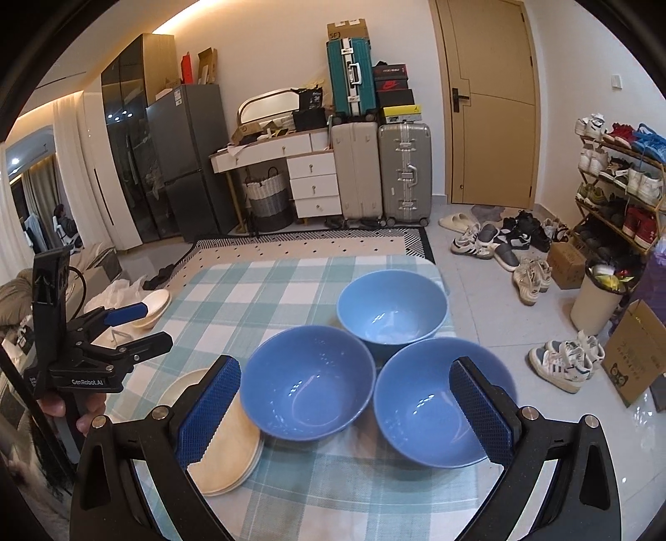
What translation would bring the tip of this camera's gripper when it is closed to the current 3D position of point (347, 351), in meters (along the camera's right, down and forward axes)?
(0.003, 0.062, 0.267)

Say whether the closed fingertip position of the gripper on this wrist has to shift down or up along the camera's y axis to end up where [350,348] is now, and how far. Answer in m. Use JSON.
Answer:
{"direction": "down", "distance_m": 0.057}

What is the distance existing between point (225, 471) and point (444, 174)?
280.1cm

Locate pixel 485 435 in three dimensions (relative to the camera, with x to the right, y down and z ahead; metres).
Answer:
(0.054, 0.057, 0.076)

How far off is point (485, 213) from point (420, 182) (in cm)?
90.1

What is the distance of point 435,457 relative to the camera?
267 mm

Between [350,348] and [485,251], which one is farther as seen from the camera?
[485,251]

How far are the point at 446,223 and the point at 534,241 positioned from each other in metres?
0.83

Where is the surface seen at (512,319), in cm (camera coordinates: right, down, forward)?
(89.1, 16.6, 114.8)

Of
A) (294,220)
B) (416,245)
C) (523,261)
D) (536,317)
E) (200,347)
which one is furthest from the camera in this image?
(294,220)

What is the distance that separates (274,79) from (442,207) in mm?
2204

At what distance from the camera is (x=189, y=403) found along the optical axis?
0.247 ft

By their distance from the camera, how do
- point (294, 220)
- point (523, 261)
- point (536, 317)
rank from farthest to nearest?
point (294, 220), point (523, 261), point (536, 317)

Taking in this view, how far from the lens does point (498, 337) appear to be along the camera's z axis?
1.08m

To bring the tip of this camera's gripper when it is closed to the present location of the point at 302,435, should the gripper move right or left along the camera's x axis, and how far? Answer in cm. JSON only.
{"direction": "left", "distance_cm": 6.0}

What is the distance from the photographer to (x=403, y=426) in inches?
12.79

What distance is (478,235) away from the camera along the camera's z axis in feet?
6.01

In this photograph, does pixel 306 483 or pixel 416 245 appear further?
pixel 416 245

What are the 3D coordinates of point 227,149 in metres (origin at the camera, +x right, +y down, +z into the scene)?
(-1.060, -1.260, 1.892)

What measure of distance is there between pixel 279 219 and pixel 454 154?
6.199 feet

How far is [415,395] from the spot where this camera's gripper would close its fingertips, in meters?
0.28

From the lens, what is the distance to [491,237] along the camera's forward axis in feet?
5.88

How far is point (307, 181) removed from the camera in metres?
2.07

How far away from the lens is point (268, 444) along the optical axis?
13.44 inches

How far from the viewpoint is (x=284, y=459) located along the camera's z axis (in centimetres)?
32.0

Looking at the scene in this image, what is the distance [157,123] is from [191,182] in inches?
34.09

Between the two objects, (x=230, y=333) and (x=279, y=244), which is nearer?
(x=230, y=333)
